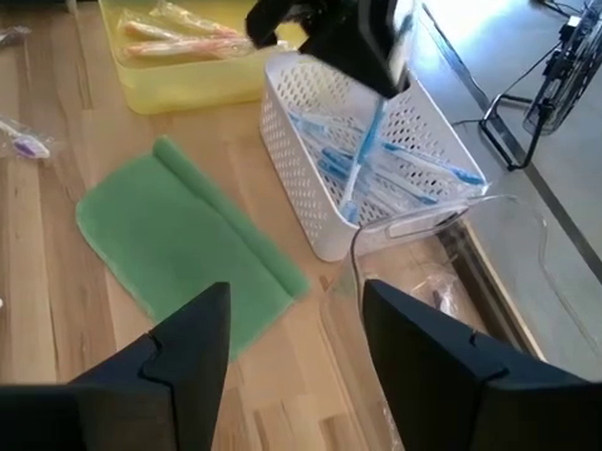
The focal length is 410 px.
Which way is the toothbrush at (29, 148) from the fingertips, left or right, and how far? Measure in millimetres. left: 223 millimetres
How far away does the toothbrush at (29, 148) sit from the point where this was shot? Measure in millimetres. ~363 millimetres
